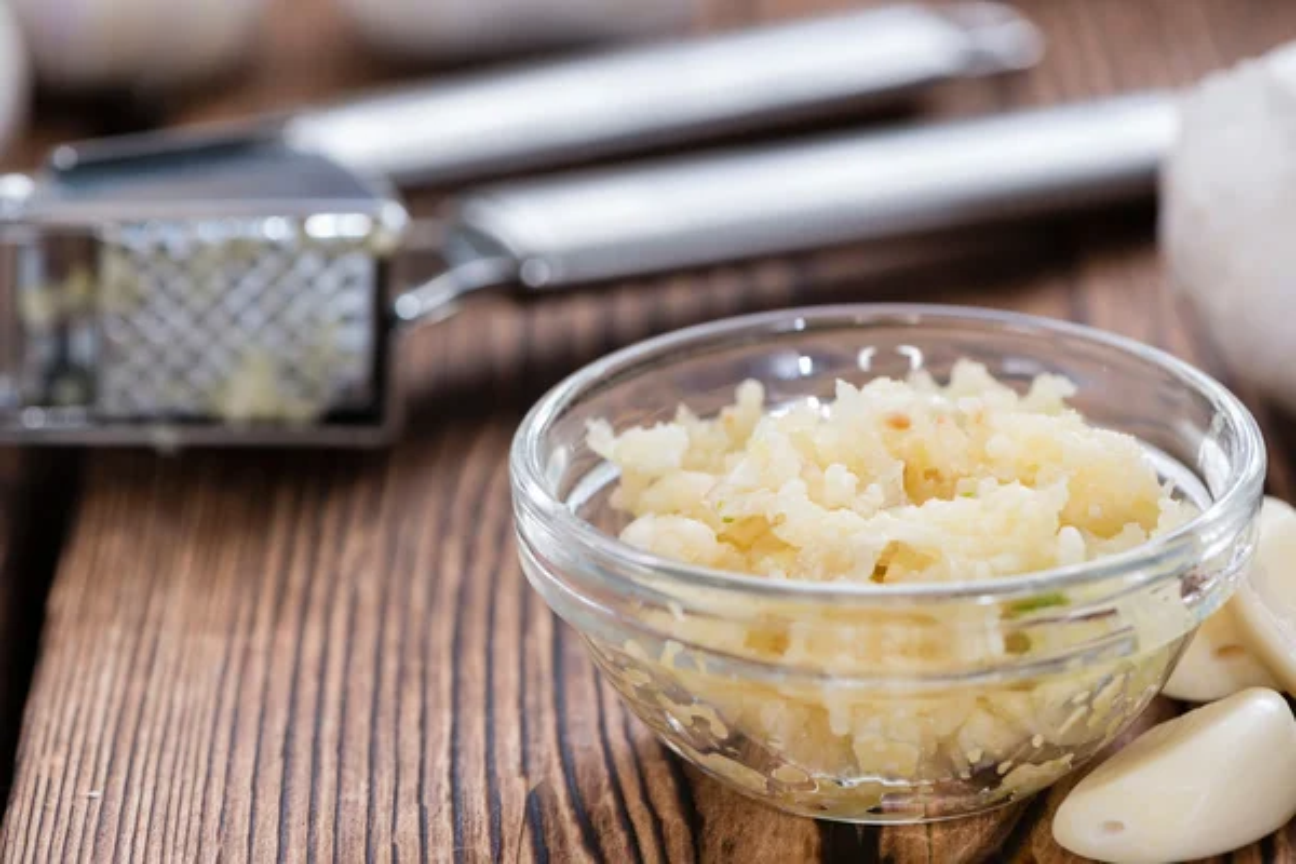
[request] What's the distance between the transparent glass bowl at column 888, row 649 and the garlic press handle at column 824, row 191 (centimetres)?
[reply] Around 19.7 centimetres.
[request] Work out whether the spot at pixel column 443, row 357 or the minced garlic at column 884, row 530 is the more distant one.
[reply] The spot at pixel column 443, row 357.
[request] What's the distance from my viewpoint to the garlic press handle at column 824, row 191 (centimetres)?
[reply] Around 49.1 centimetres.
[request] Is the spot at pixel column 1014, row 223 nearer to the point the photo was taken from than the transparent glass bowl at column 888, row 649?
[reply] No.
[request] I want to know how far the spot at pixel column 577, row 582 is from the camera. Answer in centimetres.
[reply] Around 32.3 centimetres.
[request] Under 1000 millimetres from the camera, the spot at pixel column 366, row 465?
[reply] Yes.
